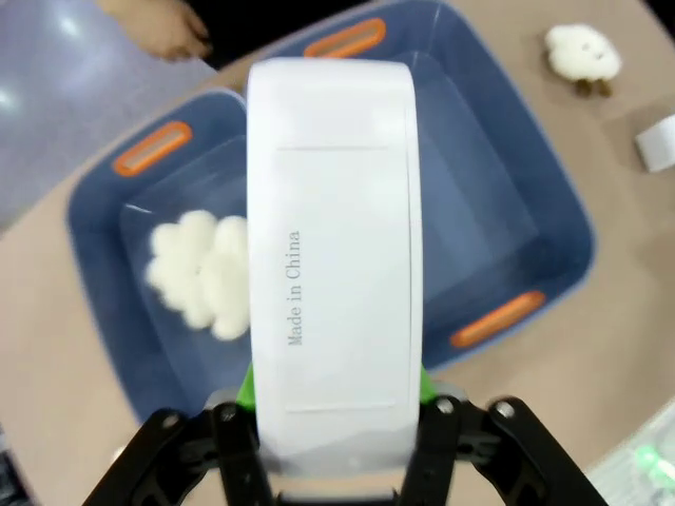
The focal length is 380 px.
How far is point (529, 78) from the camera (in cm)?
36.0
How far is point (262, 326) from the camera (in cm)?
10.3
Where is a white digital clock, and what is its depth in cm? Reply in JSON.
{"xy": [333, 264], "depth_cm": 10.4}
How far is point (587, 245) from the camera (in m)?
0.27
